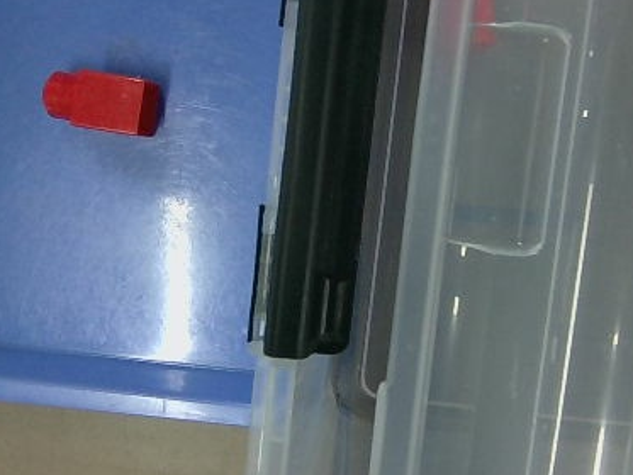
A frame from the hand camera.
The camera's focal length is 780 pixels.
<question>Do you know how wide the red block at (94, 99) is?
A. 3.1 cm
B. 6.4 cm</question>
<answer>A. 3.1 cm</answer>
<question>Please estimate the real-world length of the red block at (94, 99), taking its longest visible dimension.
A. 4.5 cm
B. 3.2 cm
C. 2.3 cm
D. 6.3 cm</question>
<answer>D. 6.3 cm</answer>
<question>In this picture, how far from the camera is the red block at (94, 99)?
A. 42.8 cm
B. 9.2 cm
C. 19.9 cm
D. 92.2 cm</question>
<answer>A. 42.8 cm</answer>
